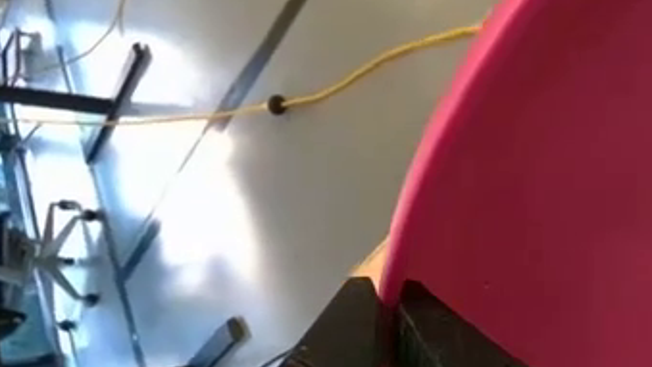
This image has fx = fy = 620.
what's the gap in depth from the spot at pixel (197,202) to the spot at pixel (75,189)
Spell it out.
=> Eighty-five centimetres.
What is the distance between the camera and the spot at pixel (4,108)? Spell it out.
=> Three hundred eighty centimetres.
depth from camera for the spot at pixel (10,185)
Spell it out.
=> Three hundred fifty-one centimetres.
